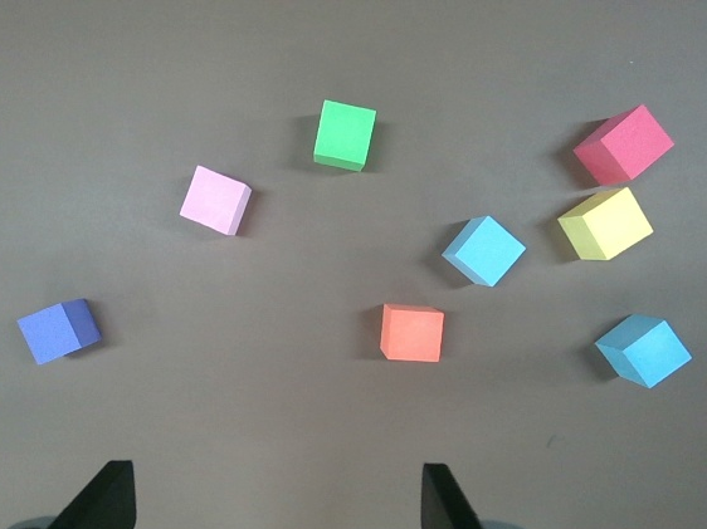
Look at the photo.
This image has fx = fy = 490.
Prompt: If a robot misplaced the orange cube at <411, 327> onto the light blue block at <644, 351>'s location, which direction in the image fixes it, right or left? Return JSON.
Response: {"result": "left"}

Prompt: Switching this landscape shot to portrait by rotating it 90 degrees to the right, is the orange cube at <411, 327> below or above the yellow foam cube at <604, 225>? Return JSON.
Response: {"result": "above"}

